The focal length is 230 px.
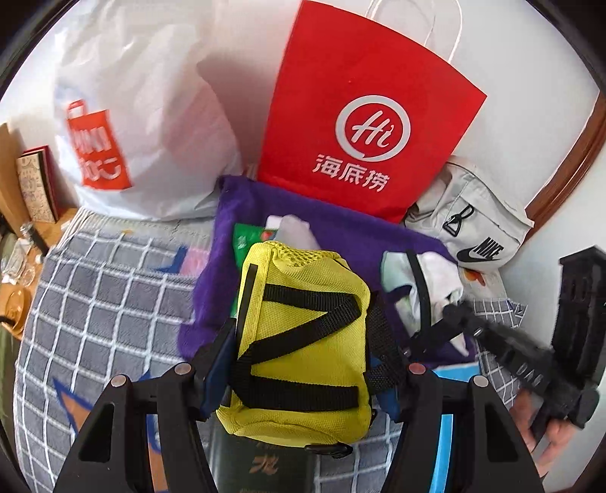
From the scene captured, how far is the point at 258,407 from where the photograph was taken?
0.274ft

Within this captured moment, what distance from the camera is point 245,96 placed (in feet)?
0.862

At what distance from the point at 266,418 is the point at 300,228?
0.681 ft

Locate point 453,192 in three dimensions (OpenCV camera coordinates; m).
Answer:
(0.242, -0.111, 0.295)

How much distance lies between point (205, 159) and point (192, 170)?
1.7 centimetres

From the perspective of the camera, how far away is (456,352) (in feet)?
0.744

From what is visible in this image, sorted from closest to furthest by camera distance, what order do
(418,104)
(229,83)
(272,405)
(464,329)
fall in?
(272,405) < (464,329) < (418,104) < (229,83)

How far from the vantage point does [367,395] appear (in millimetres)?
87

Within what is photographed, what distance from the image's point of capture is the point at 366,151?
238 mm

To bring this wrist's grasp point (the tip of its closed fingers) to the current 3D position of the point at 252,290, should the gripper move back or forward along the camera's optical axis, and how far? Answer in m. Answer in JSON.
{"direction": "back", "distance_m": 0.021}

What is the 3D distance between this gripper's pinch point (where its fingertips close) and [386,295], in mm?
197

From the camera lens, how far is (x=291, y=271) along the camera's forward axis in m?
0.110

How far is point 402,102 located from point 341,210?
0.541ft

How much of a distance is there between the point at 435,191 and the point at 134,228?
43.8 cm

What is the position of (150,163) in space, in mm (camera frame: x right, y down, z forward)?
(-128, -86, 157)

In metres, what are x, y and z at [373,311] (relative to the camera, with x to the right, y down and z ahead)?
(0.034, 0.022, 0.103)

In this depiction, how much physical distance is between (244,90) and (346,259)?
28.1 centimetres

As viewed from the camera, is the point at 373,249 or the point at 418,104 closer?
the point at 418,104

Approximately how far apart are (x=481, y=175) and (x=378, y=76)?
9.20 inches

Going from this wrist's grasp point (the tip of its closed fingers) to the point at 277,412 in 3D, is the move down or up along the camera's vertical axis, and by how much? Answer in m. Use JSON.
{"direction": "down", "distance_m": 0.027}

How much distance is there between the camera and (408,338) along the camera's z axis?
0.260 m

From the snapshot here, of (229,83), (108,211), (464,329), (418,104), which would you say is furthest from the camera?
(229,83)

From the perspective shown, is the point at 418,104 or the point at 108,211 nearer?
the point at 418,104

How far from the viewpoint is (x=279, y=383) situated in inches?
3.52

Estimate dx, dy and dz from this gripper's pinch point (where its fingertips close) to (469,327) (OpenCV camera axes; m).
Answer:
(0.136, 0.016, 0.014)

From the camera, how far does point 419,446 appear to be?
0.041m

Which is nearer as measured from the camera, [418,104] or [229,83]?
[418,104]
